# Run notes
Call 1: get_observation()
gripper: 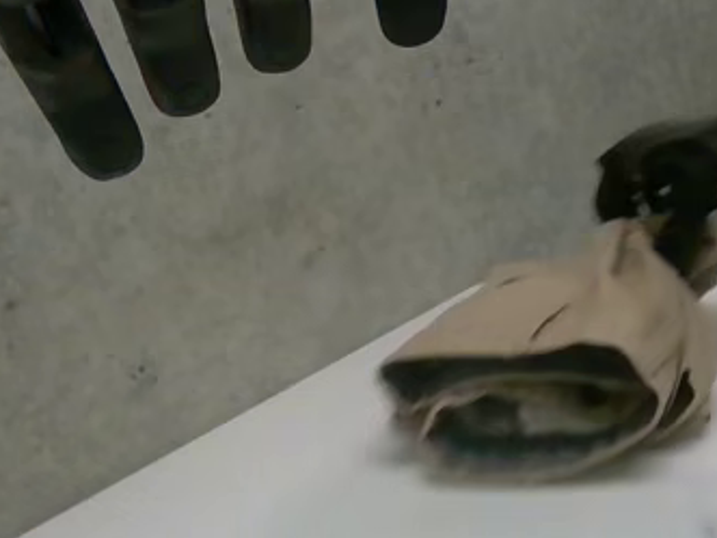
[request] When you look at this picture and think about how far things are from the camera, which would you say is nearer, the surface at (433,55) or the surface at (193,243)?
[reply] Between the surface at (433,55) and the surface at (193,243), the one that comes first in depth is the surface at (193,243).
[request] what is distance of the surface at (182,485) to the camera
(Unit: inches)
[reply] The camera is separated from the surface at (182,485) by 25.9 inches.
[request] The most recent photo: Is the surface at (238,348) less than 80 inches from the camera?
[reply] yes
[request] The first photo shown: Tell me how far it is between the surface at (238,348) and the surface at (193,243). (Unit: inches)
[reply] The estimated distance from the surface at (193,243) to the surface at (238,348) is 4.1 inches.
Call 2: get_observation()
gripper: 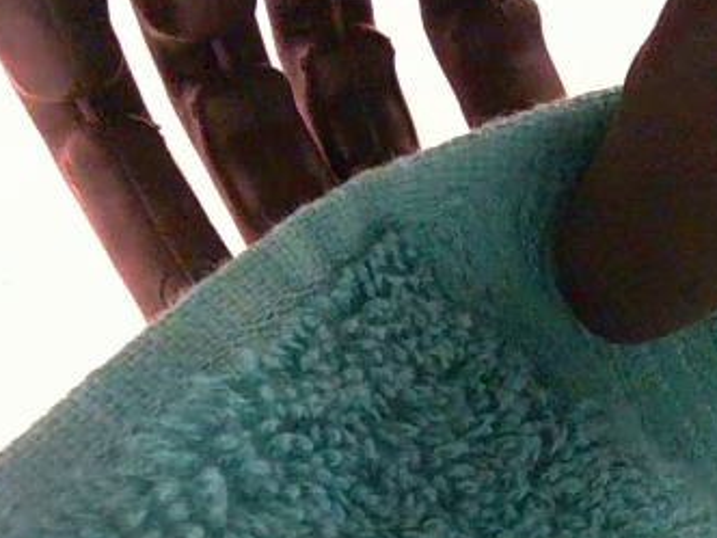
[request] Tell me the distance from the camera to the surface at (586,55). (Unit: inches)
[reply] The z-distance from the camera to the surface at (586,55) is 34.0 inches.
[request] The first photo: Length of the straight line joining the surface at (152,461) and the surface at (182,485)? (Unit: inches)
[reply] The estimated distance from the surface at (182,485) to the surface at (152,461) is 3.7 inches.
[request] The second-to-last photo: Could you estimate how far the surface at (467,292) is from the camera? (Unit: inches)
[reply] Measured from the camera, the surface at (467,292) is 38.5 inches away.
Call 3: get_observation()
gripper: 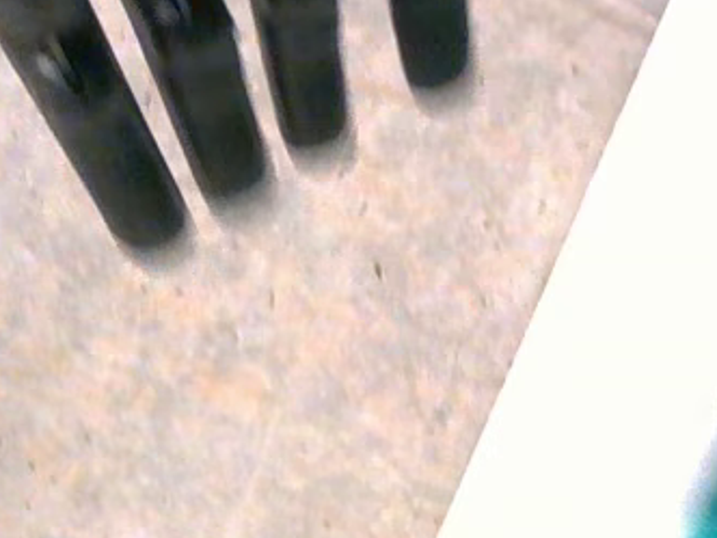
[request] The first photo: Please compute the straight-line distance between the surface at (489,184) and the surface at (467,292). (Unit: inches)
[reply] Straight-line distance, the surface at (489,184) to the surface at (467,292): 5.3 inches.
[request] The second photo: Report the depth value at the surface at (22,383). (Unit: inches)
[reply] The image puts the surface at (22,383) at a depth of 25.9 inches.
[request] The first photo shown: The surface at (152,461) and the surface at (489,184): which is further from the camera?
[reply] Of the two, the surface at (152,461) and the surface at (489,184), the farther is the surface at (489,184).
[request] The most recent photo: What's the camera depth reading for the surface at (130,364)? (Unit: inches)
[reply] The distance between the lens and the surface at (130,364) is 20.0 inches.
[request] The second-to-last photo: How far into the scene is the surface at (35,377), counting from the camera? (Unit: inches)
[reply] The surface at (35,377) appears at a camera distance of 26.1 inches.
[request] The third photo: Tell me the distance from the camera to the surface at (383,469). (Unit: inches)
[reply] The range from the camera to the surface at (383,469) is 20.2 inches.
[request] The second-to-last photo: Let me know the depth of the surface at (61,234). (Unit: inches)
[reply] From the lens, the surface at (61,234) is about 27.3 inches away.
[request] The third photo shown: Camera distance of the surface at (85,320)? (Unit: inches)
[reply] In camera coordinates, the surface at (85,320) has a depth of 20.0 inches.
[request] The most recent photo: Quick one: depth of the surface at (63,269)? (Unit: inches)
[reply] The distance between the lens and the surface at (63,269) is 20.0 inches.
